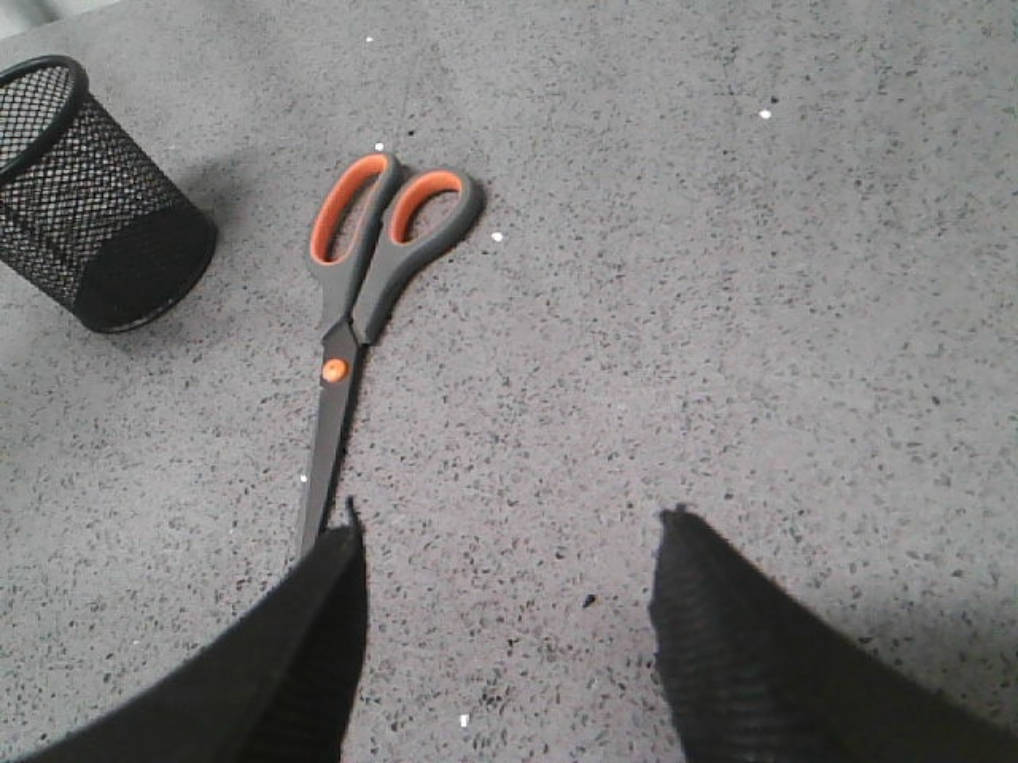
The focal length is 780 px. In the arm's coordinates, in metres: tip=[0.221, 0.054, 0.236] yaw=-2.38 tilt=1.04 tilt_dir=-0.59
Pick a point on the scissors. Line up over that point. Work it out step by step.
Scissors: at (369, 274)
Spot straight below the gripper: (685, 735)
Offset right in the image ≈ -0.101 m
Offset up in the image ≈ 0.188 m
Image right, in the arm's axes = (cos(yaw), sin(yaw)) = (cos(-2.38), sin(-2.38)) = (-0.724, -0.690)
Image up, in the arm's axes = (-sin(yaw), cos(yaw)) = (0.690, -0.724)
Move = offset right × image right + offset up × image up = -0.101 × (-0.724, -0.690) + 0.188 × (0.690, -0.724) = (0.203, -0.066) m
Goal = tip + move = (0.221, 0.054) + (0.203, -0.066) = (0.424, -0.012) m
Length of the move = √(0.203² + (-0.066)²) = 0.213 m
Lined up before moving (within 0.02 m)? 0.213 ≥ 0.02, so no
